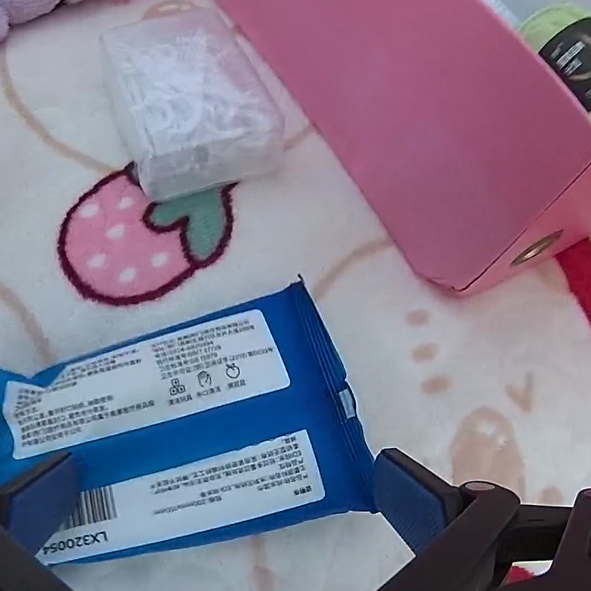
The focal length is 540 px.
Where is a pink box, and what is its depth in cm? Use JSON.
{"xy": [377, 73], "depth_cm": 17.5}
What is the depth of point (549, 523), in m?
0.077
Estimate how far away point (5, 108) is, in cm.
22.2
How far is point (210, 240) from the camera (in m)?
0.207
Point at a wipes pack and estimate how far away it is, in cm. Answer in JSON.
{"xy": [180, 408], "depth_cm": 16.2}
